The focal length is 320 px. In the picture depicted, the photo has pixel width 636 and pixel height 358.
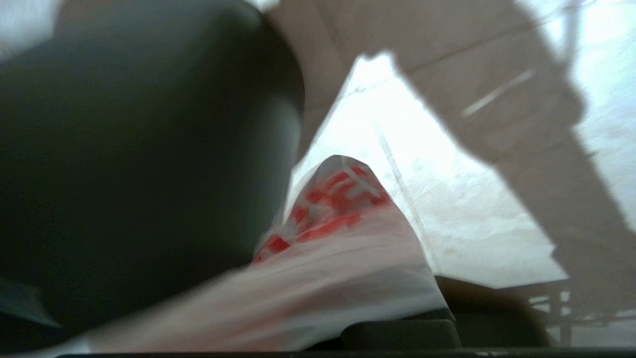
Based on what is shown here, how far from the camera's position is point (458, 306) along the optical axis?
584mm

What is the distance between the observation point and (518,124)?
1.097 feet

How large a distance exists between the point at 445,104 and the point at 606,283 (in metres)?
0.45

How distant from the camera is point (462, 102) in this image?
323 millimetres

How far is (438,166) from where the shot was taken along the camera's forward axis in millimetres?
382

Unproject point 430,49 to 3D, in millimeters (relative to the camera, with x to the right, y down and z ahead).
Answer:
(100, -119, 289)

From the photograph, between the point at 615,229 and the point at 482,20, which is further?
the point at 615,229

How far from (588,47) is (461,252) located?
0.31 m

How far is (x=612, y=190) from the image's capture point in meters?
0.38

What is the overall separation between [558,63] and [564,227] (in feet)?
0.83

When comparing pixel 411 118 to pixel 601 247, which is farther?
pixel 601 247

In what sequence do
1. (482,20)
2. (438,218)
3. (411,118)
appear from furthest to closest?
(438,218)
(411,118)
(482,20)

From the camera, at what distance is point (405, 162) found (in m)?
0.38

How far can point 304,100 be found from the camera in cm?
33.6

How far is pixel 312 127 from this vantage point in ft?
1.18

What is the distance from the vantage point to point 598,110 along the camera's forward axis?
316 millimetres

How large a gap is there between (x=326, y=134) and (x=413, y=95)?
102 mm

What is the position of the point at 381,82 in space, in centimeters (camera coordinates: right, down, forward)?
(6.1, -9.8, 31.6)

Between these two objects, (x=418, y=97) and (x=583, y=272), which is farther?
(x=583, y=272)

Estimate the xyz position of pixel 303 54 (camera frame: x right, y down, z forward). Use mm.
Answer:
(-16, -120, 304)

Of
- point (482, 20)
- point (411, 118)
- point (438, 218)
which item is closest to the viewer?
point (482, 20)

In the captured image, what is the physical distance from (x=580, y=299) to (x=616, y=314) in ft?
0.29

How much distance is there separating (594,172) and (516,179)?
0.269ft
